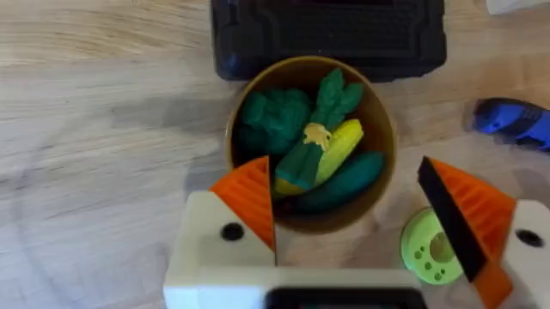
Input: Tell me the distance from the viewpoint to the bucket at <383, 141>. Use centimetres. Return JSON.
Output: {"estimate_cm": 26.3}
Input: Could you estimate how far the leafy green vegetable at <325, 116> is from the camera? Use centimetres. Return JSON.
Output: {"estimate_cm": 24.0}
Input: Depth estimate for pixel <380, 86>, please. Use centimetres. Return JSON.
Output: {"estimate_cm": 36.2}
